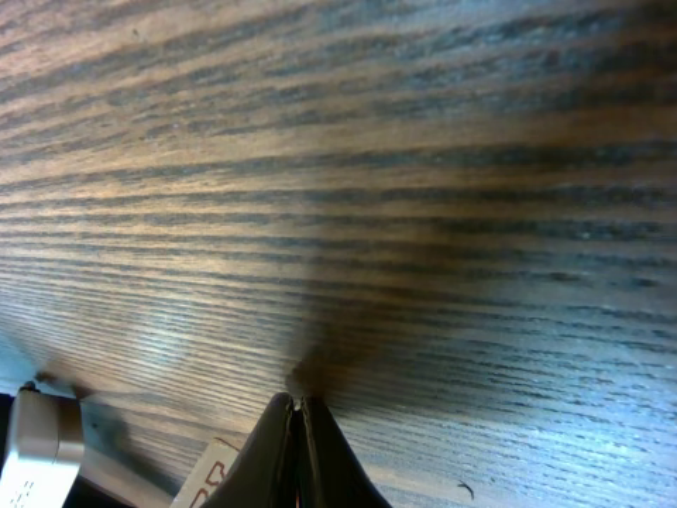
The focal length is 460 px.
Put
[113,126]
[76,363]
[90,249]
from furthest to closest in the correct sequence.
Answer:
[76,363] → [90,249] → [113,126]

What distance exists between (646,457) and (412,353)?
3.4 cm

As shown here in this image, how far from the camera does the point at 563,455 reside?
7.3 cm

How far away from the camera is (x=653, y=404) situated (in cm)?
5.9

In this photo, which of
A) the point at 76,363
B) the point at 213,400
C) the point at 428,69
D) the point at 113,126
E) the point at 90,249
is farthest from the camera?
the point at 76,363

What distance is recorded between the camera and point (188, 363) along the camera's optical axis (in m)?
0.110

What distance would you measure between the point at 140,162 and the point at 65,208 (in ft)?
0.097

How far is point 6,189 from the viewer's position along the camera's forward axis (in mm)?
89

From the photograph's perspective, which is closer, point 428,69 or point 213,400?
point 428,69

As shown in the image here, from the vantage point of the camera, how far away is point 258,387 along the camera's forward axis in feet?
0.333

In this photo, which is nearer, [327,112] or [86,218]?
[327,112]

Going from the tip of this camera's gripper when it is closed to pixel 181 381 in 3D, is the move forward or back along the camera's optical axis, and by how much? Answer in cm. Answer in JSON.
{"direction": "forward", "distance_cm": 2.5}

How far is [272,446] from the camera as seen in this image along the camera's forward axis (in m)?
0.069

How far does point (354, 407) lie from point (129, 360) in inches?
2.83

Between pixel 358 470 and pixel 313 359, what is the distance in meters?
0.025

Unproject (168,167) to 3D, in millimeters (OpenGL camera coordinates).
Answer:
(-25, 13, -65)

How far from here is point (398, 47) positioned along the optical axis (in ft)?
0.139

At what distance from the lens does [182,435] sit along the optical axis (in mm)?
151

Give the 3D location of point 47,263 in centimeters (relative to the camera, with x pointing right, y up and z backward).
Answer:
(-7.1, -0.2, -10.6)

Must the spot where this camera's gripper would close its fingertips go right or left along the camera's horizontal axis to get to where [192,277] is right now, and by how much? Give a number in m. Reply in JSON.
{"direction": "left", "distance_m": 0.018}

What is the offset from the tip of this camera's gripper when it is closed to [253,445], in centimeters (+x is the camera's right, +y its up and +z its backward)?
(-0.4, 0.5, 2.5)

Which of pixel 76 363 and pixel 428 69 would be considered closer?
pixel 428 69

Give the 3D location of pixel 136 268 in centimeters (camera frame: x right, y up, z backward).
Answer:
(-4.1, -0.3, -8.9)

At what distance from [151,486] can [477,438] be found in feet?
0.741

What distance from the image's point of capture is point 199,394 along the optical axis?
0.120 metres

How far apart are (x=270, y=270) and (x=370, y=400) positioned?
0.033 meters

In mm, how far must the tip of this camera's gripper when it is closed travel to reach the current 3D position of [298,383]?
8
